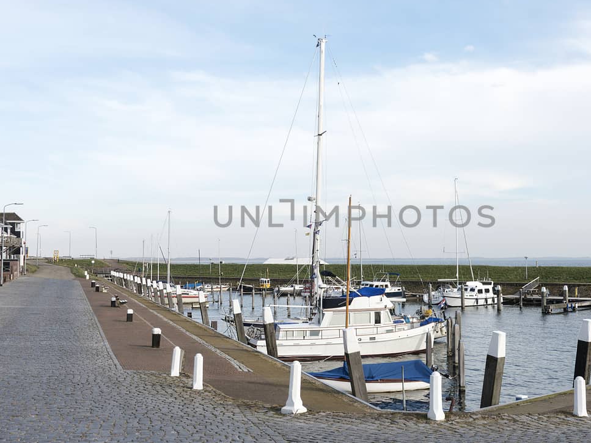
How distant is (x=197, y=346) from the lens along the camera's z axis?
2734 cm

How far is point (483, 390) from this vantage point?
1737 cm

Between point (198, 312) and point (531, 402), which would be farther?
point (198, 312)

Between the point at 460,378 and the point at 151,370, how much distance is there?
462 inches

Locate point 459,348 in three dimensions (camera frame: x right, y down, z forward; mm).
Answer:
(6194, 4813, 26550)

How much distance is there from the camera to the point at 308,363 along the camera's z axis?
110ft

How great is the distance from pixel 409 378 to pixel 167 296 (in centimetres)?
4225

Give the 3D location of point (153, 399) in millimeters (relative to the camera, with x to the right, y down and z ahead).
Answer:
(-3010, 3806, 15559)

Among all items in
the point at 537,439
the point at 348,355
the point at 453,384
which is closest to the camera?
the point at 537,439

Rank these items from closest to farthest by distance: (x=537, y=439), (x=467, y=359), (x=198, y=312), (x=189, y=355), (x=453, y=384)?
(x=537, y=439) < (x=189, y=355) < (x=453, y=384) < (x=467, y=359) < (x=198, y=312)

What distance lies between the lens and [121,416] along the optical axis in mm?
13471

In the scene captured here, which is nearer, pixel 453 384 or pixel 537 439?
pixel 537 439

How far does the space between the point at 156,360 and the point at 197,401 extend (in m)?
7.40

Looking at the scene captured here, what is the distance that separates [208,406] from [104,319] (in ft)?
79.1

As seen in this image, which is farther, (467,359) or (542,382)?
(467,359)

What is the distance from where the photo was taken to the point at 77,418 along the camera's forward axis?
13.2 metres

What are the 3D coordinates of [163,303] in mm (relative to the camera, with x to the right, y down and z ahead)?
(-10975, 6917, 60776)

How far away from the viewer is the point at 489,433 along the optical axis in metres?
12.5

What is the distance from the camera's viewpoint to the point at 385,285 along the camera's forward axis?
65.8m

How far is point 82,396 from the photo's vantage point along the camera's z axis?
15577mm

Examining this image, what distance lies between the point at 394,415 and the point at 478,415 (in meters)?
1.72

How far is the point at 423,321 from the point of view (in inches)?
1688

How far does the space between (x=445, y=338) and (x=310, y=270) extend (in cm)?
1249
